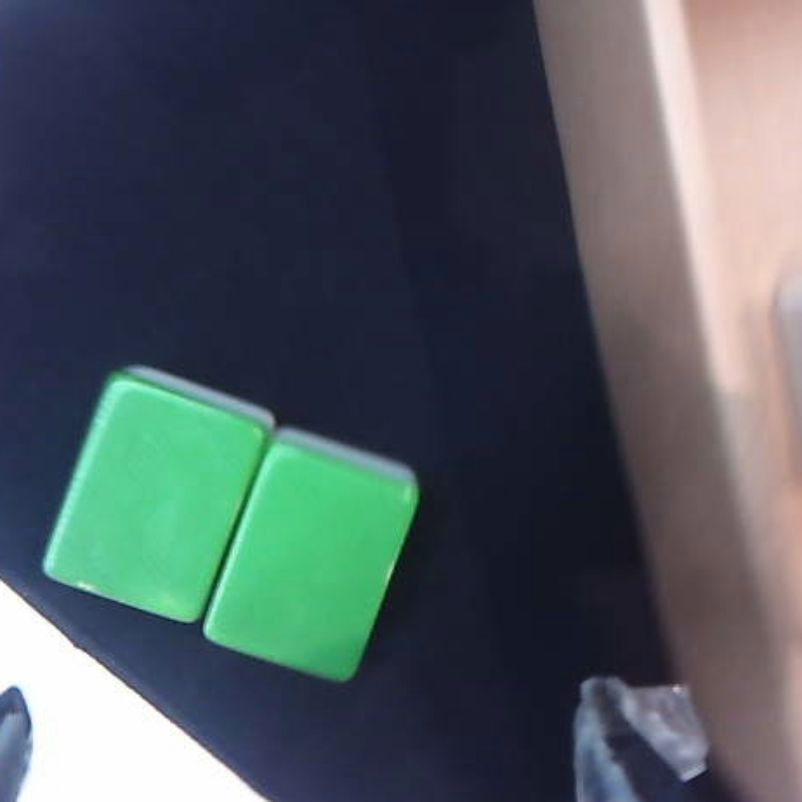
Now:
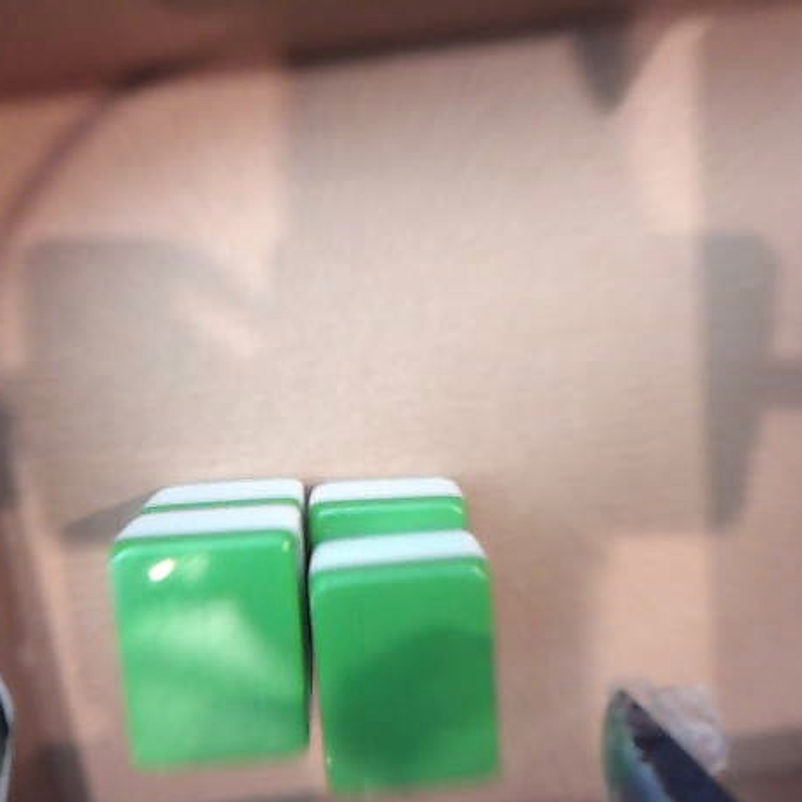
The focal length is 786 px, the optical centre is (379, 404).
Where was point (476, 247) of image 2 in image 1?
out of view
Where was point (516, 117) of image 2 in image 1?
out of view
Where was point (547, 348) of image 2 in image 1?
out of view
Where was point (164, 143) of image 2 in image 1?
out of view
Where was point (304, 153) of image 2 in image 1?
out of view
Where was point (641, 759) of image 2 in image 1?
on the gripper
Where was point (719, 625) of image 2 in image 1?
out of view
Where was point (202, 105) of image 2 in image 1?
out of view
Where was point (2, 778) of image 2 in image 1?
on the gripper
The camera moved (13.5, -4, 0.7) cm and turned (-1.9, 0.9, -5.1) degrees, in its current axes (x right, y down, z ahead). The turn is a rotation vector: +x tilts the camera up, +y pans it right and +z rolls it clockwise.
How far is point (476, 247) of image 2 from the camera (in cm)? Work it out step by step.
In image 1: out of view, so can't triangulate
Depth by eye ≈ 16.7 cm
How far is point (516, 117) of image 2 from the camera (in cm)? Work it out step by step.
In image 1: out of view, so can't triangulate
Depth by eye ≈ 16.2 cm
